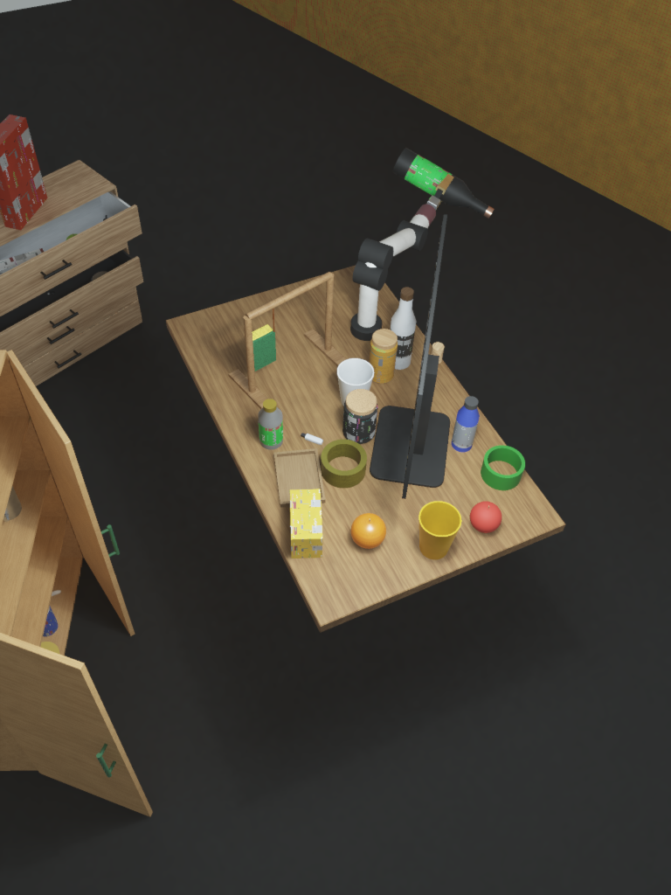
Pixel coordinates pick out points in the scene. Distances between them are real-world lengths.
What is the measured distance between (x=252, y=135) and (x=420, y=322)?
1526 millimetres

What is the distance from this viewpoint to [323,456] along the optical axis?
1.951 m

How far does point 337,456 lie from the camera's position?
6.593 ft

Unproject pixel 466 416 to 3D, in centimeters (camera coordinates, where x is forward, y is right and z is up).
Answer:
(194.2, 29.2, 6.9)

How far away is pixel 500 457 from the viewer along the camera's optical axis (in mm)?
2009

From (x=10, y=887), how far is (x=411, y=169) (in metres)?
2.178

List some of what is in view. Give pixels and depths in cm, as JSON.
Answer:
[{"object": "box", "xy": [306, 523], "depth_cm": 180.6}, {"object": "sponge", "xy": [264, 347], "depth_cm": 203.8}]

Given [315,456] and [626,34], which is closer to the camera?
[315,456]

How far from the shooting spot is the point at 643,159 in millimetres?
3902

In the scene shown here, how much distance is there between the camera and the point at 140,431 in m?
3.187

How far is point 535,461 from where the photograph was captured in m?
3.154

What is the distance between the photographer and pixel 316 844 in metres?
2.332

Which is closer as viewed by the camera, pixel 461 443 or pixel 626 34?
pixel 461 443

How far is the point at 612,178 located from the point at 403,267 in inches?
44.70

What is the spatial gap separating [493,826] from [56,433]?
1551 mm

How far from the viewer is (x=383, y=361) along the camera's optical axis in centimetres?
209.0

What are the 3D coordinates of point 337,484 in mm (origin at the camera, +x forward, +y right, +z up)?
(1950, 5, -83)

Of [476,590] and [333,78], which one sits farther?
[333,78]
